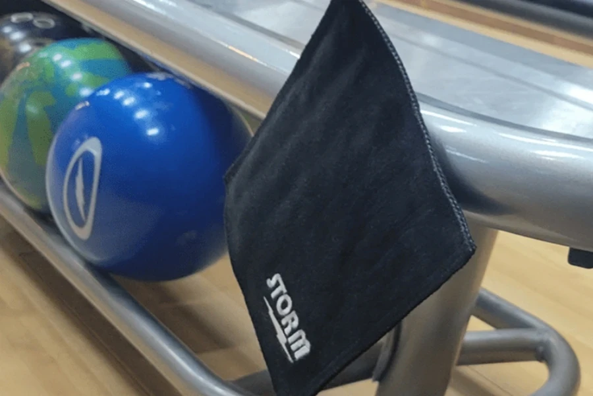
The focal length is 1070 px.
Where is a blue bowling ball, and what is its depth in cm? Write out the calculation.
Location: (145, 175)
Opposite edges: (117, 272), (172, 76)
Apparent size = √((172 - 117)² + (272 - 76)²) = 204 px
Real size ≈ 21.4 cm
Distance = focal length × real size / apparent size = 1070 × 21.4 / 204 = 112.2 cm
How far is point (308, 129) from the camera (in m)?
0.825
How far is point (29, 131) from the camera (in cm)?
123.2
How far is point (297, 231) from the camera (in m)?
0.823
